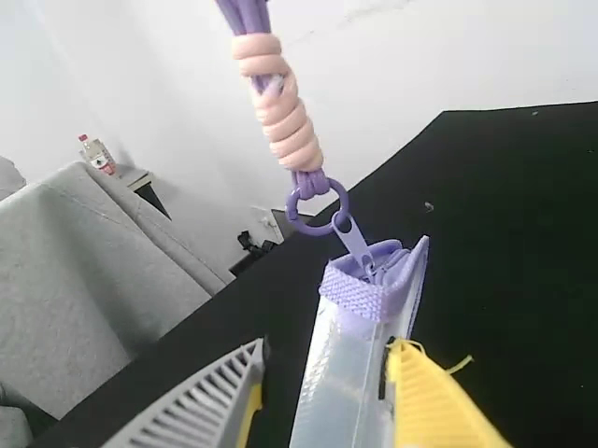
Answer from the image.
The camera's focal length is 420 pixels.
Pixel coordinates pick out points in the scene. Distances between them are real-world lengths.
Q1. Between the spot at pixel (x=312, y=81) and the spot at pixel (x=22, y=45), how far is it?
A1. Around 1.16 m.

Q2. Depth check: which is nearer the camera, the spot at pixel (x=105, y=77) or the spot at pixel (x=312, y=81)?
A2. The spot at pixel (x=312, y=81).

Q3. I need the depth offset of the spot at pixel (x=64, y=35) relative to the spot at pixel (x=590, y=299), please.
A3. Around 1.33 m.

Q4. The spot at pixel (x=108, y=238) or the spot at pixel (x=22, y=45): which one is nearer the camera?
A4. The spot at pixel (x=108, y=238).

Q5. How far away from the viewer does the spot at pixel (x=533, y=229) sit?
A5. Around 0.43 m.

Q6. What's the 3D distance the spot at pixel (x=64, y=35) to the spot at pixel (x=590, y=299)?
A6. Around 1.90 m.

